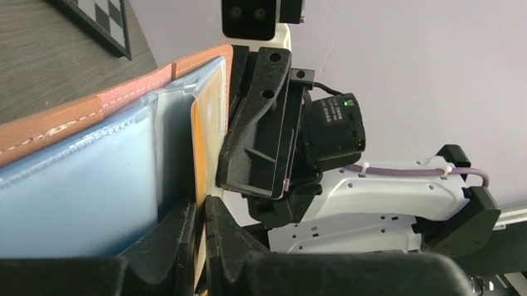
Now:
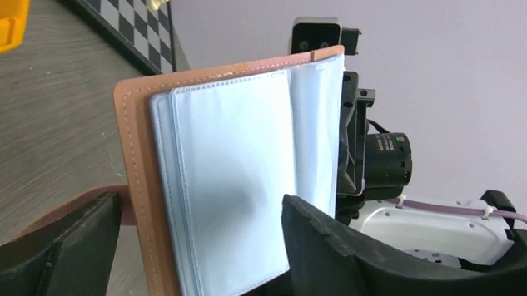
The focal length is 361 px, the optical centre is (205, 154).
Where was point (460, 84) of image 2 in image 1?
[414, 46]
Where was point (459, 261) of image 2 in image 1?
[417, 220]
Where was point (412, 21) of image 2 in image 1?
out of view
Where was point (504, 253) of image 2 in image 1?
[460, 209]
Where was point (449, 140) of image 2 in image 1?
[404, 102]
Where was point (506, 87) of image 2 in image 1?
[456, 48]
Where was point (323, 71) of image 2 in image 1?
moved
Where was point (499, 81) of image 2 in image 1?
[450, 43]
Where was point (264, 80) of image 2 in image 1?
moved
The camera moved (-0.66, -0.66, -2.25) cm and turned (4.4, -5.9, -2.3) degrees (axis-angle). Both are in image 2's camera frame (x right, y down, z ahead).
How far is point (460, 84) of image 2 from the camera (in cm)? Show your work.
Match in image 1: (414, 46)
Lens distortion: small
Corrected for the turn = (414, 46) rotated by (-4.4, 5.9, 2.3) degrees = (466, 79)
Parallax in x = 466 − 460 = 6 px, too small to triangulate
Estimated depth ≈ 66.2 cm
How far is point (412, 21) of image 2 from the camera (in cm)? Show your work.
Match in image 1: out of view, so can't triangulate
Estimated depth ≈ 64.7 cm
